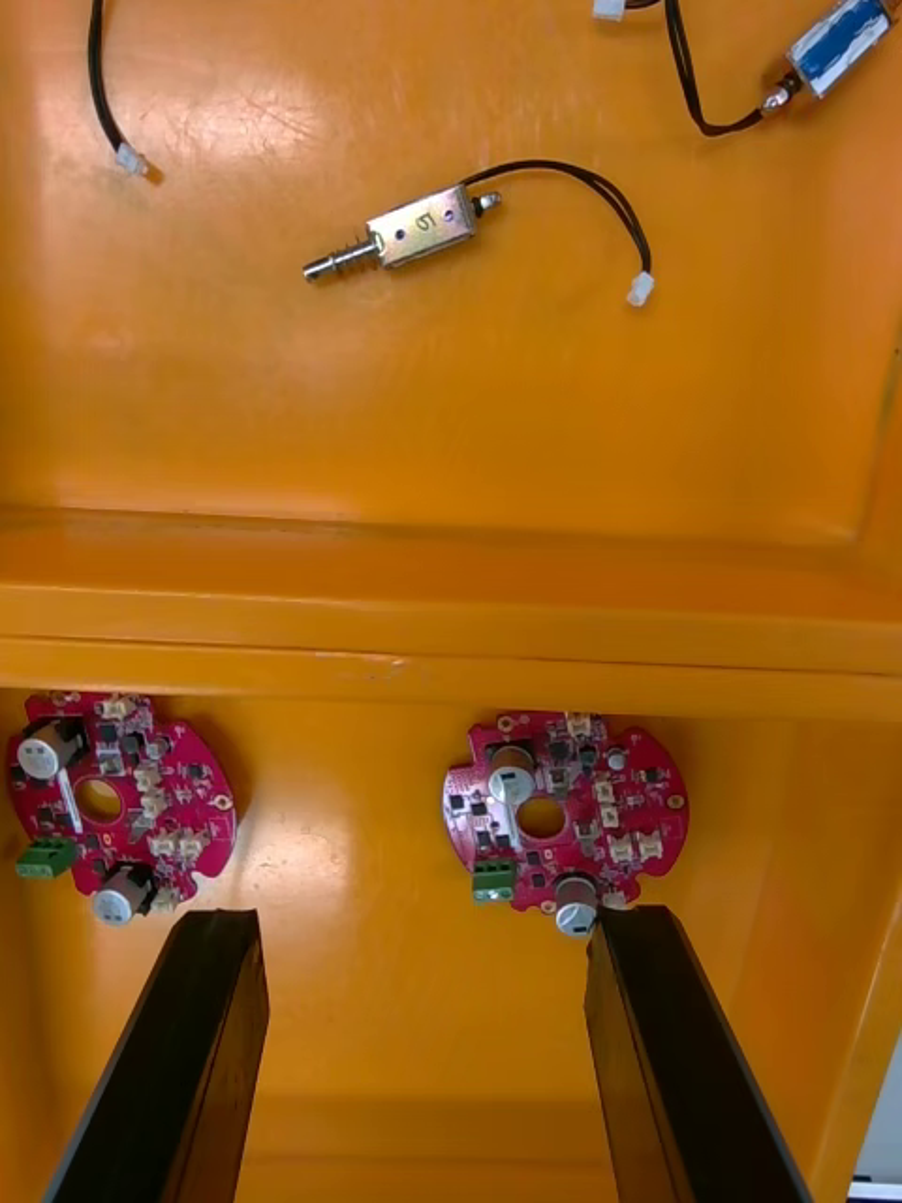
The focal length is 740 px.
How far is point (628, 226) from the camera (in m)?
0.225
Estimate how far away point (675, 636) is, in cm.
19.8
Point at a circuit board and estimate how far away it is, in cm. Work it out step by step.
Position in the image: (530, 803)
Endpoints: (444, 812), (688, 812)
Apparent size = 688 - 444 = 244 px
True size ~ 9.1 cm
Depth = focal length * true size / apparent size = 740 * 9.1 / 244 = 27.6 cm
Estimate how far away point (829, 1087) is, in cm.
25.2
